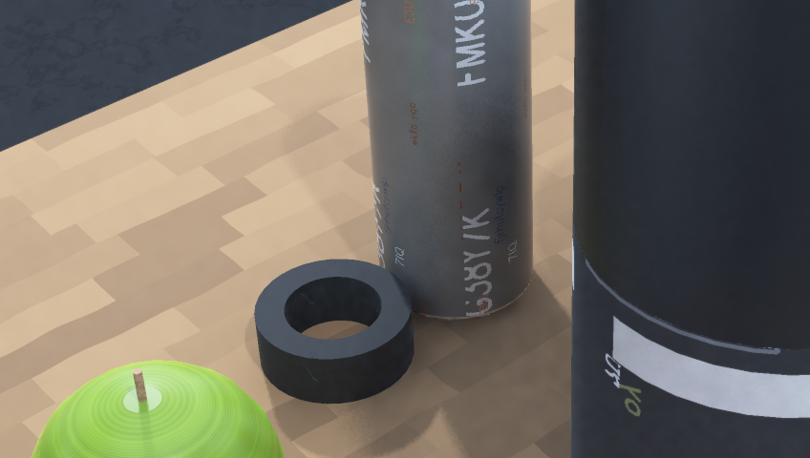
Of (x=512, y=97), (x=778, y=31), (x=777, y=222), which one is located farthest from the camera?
(x=512, y=97)

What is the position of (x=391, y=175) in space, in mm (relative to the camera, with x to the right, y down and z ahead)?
(-4, -17, 578)

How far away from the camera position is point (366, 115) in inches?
28.01

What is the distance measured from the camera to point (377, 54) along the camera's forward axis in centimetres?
55.3

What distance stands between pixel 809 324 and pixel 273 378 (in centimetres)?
26.5

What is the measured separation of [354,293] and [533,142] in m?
0.123

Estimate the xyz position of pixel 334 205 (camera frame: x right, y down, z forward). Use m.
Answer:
(-0.026, -0.009, 0.665)

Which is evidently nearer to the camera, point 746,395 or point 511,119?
point 746,395

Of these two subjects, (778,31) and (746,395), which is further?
(746,395)

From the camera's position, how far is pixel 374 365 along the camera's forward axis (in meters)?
0.574

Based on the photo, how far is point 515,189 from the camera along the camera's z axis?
1.909 ft

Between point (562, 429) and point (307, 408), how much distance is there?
82 millimetres

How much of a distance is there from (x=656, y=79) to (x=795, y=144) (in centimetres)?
2.8

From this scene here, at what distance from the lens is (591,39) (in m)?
0.348

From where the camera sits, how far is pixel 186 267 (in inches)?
25.16

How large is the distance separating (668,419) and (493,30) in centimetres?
19.2

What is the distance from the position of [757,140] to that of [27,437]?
317mm

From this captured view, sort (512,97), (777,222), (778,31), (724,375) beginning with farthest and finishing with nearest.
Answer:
(512,97) → (724,375) → (777,222) → (778,31)

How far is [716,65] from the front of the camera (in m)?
0.322

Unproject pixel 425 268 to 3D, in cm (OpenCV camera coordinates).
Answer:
(0.7, 1.3, 59.2)

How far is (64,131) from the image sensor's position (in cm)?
71.4

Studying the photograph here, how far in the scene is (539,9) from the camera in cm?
77.1
